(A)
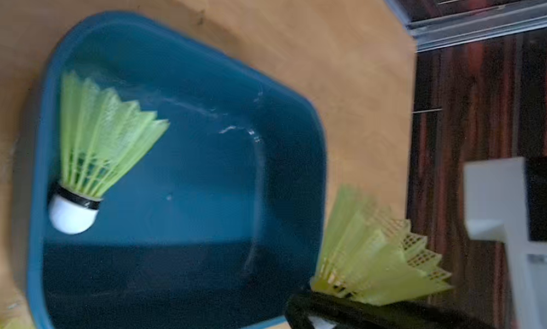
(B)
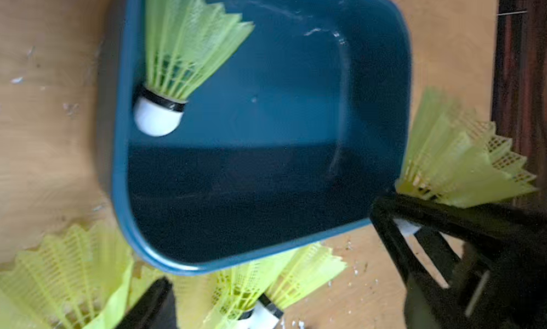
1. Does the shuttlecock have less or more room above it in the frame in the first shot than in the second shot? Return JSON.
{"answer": "more"}
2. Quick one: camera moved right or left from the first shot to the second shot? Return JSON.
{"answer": "left"}
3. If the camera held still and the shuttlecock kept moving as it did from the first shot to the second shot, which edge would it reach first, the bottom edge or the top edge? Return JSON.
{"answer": "the top edge"}
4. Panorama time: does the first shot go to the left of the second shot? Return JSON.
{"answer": "no"}
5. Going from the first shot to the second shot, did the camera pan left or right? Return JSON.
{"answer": "left"}
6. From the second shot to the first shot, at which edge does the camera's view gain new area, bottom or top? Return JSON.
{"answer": "top"}
